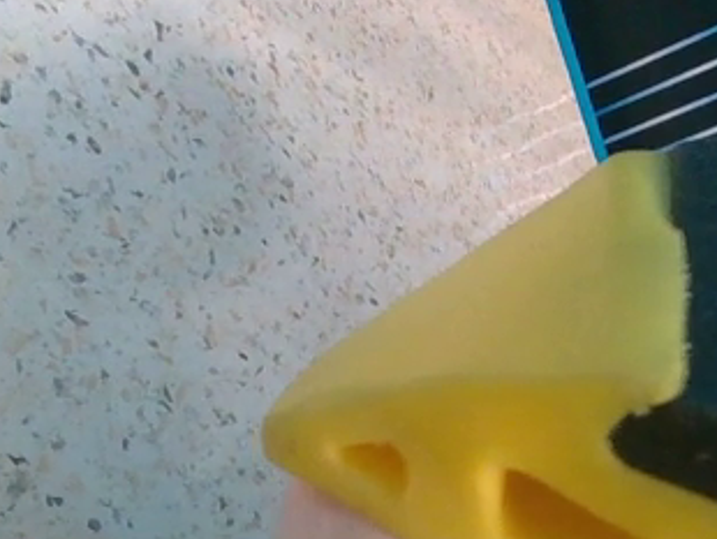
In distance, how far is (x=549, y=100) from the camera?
1.451ft

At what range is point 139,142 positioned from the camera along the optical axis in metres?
0.176

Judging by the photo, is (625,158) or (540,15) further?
(540,15)

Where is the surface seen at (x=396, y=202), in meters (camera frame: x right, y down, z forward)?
(0.011, -0.019, 0.261)

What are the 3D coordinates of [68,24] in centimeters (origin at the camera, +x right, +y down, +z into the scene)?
(-5.3, -4.4, 17.1)

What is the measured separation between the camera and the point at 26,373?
135 mm

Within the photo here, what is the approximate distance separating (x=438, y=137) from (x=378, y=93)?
0.117ft

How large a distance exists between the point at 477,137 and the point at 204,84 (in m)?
0.158

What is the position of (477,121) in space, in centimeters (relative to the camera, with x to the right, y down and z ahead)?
(4.5, -5.5, 34.4)

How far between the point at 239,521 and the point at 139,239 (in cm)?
5.4

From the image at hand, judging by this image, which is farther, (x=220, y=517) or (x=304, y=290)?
(x=304, y=290)

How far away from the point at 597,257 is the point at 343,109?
197mm

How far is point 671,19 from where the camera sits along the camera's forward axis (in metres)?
0.537

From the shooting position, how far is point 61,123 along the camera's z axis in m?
0.160

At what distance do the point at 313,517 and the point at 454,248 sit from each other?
0.219m

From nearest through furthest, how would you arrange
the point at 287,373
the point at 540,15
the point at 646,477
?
the point at 646,477
the point at 287,373
the point at 540,15

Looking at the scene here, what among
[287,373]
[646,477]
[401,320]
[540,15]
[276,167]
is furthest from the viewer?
[540,15]

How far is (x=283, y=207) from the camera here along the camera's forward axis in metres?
0.210

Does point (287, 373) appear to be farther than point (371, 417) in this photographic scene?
Yes

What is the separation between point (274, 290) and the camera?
0.642 feet

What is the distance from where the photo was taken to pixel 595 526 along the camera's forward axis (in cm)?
6.3

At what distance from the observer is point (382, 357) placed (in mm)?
67
